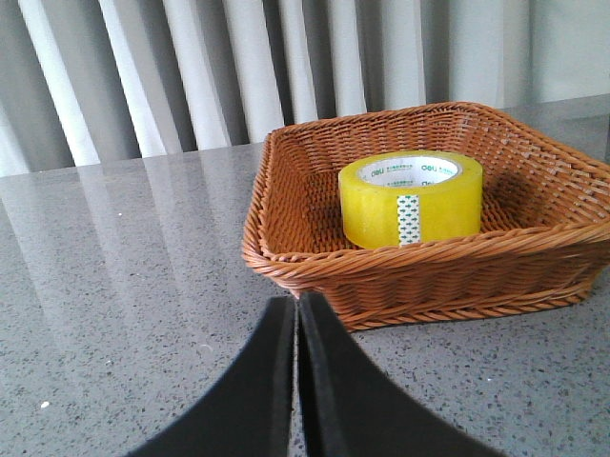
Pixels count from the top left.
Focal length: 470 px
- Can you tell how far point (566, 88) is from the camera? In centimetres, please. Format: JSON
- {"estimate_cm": 73.4}
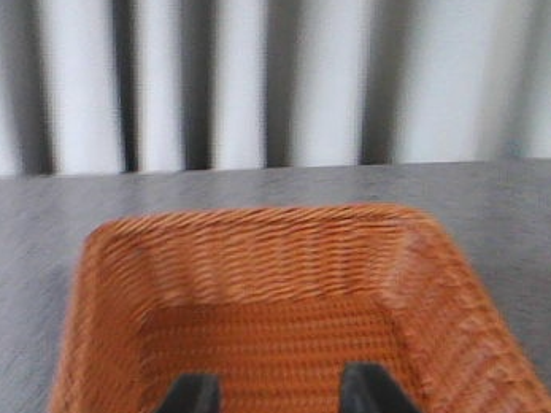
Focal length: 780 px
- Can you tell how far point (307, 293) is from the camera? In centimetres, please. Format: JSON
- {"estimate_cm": 54.1}
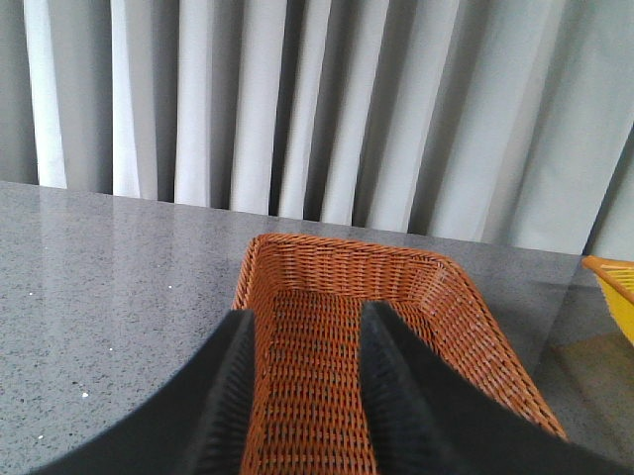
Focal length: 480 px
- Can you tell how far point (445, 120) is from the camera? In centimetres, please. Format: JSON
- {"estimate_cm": 74.8}
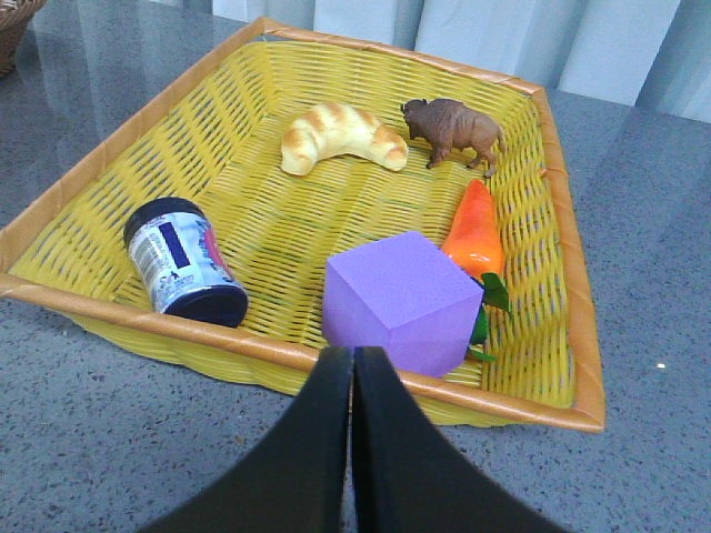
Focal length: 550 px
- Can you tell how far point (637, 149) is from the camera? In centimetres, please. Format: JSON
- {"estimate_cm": 59.2}
